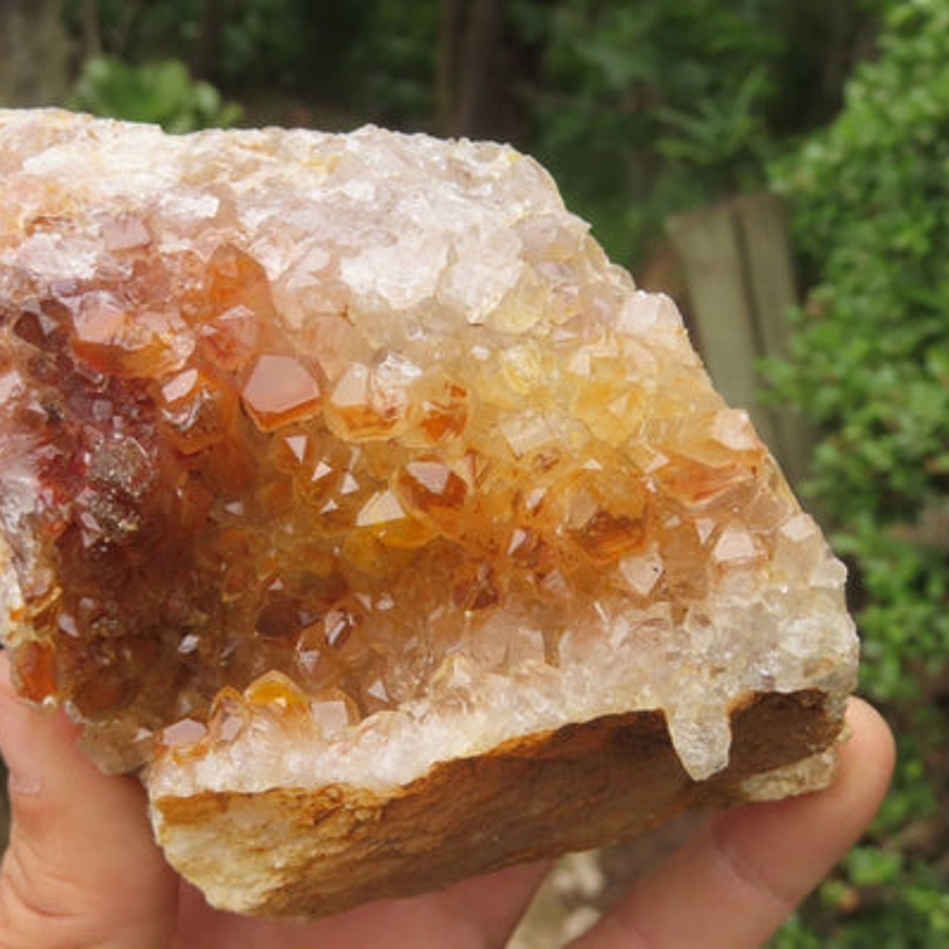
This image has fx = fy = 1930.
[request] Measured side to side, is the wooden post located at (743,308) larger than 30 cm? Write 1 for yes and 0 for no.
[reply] 0
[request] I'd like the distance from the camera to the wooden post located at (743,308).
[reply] 215.4 cm.
